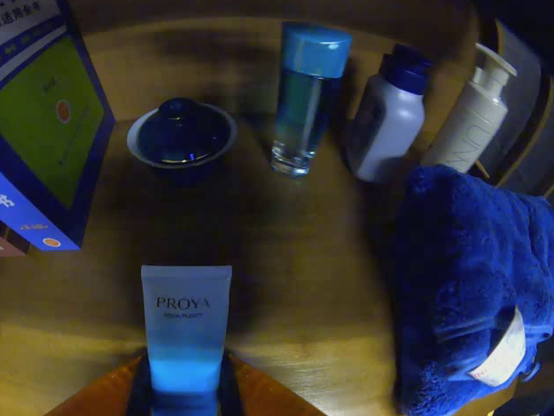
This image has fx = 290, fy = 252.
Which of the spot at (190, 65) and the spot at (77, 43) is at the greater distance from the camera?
Looks like the spot at (190, 65).
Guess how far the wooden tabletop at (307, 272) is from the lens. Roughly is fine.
About 0.19 metres from the camera.
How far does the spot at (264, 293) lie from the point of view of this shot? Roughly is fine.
Close to 0.18 metres.
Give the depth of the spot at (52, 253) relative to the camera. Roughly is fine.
Roughly 0.17 metres.
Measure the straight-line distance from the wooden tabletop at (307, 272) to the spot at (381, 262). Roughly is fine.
Roughly 0.06 metres in a straight line.
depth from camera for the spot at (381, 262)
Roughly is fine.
Maybe 0.20 metres.
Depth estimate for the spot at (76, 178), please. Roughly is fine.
The camera is 0.17 metres from the spot at (76, 178).
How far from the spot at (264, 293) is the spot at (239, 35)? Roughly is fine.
Roughly 0.23 metres.
